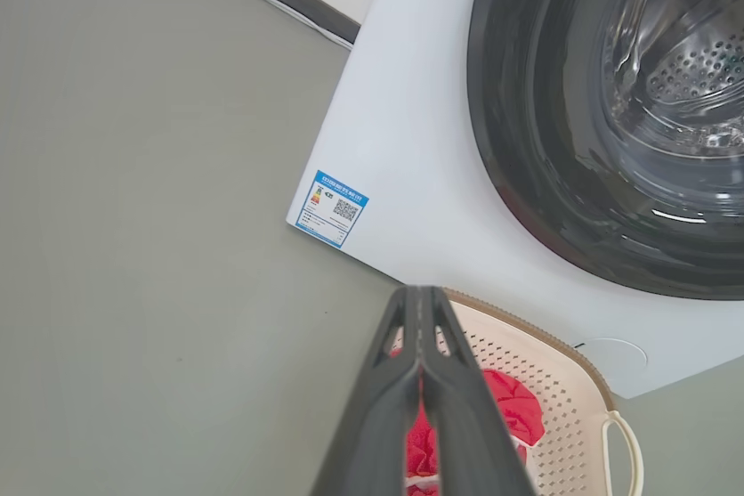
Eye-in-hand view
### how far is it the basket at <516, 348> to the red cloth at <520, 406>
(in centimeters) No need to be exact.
7 centimeters

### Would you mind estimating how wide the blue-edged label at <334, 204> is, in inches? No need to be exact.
3 inches

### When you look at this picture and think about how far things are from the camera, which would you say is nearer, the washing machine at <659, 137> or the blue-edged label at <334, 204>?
The washing machine

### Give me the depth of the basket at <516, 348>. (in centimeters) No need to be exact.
51 centimeters

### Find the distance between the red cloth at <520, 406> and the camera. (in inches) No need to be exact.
18 inches

